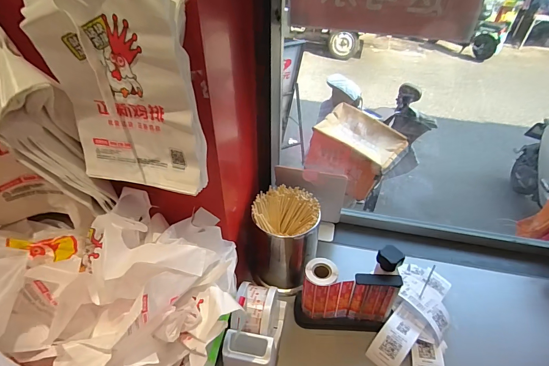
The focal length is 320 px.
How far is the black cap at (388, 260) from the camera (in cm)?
54.2
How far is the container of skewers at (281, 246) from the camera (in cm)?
65.6
